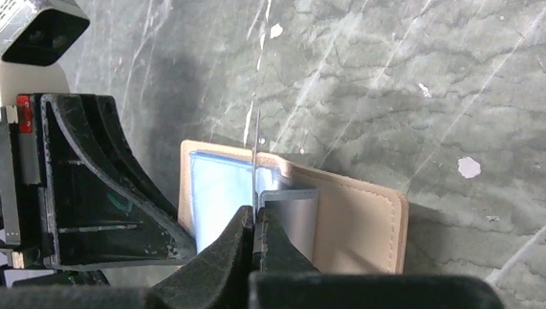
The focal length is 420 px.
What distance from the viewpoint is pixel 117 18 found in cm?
36.1

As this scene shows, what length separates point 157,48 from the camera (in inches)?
11.90

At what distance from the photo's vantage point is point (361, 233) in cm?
15.0

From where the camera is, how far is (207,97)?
25.1cm

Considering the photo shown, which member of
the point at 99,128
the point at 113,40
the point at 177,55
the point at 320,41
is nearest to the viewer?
the point at 320,41

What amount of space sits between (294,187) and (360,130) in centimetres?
3.6

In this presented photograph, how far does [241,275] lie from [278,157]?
102 millimetres

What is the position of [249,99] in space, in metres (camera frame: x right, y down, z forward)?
(-0.013, -0.028, 0.219)

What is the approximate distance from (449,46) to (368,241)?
0.235 ft

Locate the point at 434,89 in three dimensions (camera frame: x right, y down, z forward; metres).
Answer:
(0.054, -0.022, 0.140)

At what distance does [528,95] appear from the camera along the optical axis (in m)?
0.118

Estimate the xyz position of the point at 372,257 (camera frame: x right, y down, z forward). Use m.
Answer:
(0.036, 0.037, 0.147)

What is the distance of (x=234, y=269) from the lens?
8.9 cm

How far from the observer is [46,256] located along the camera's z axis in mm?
237

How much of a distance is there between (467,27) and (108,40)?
1.088 ft

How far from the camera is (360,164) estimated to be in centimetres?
16.4

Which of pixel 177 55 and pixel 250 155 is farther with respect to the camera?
pixel 177 55

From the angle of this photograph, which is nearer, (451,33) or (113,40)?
(451,33)

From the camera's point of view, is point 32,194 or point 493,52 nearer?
point 493,52

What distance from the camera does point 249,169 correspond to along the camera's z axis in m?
0.199

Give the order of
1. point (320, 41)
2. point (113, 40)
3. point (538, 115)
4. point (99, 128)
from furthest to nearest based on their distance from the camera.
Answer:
point (113, 40) → point (99, 128) → point (320, 41) → point (538, 115)

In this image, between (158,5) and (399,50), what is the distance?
0.680ft
